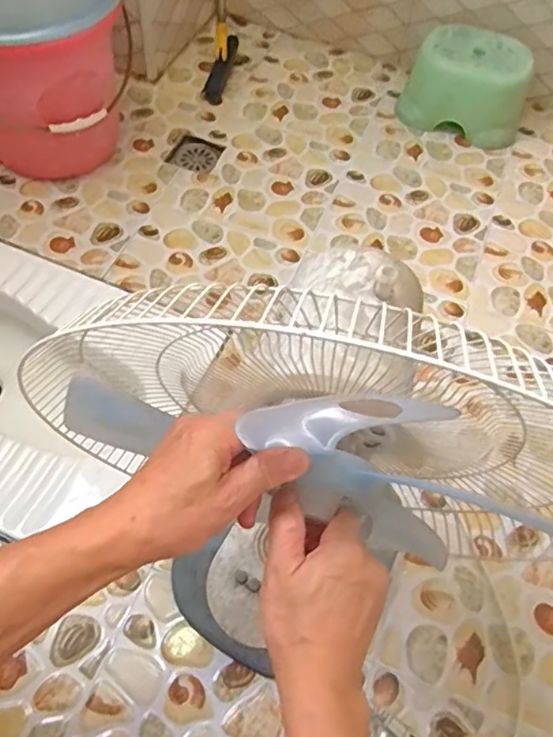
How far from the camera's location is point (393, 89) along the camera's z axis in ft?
4.328

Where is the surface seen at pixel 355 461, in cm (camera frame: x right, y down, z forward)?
(5.2, 6.1, 38.6)

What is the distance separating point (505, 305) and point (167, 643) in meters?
0.754

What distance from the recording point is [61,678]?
681mm

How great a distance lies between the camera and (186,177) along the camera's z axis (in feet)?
3.752

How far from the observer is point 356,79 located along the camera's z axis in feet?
4.365

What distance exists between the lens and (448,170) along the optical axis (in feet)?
3.906

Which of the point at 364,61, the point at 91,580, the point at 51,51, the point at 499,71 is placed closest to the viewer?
the point at 91,580

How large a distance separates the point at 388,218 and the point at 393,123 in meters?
0.288

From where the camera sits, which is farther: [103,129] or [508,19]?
[508,19]

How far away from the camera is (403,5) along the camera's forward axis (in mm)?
1278

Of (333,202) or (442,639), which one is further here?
(333,202)

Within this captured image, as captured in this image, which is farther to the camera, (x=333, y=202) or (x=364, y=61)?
(x=364, y=61)

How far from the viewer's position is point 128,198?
3.606ft

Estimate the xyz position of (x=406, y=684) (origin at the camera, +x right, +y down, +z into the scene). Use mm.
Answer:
(154, 375, 697)

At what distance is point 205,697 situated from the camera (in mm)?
678

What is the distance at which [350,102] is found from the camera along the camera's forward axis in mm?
1282

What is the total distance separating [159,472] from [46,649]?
47.8cm

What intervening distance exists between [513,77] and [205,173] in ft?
2.068

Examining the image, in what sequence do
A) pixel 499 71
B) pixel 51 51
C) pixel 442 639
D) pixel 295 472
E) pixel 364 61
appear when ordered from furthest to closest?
pixel 364 61 → pixel 499 71 → pixel 51 51 → pixel 442 639 → pixel 295 472

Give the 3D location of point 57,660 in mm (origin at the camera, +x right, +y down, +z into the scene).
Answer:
(-257, 343, 689)

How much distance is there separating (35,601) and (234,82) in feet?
4.071

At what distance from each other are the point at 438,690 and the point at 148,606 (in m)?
0.361
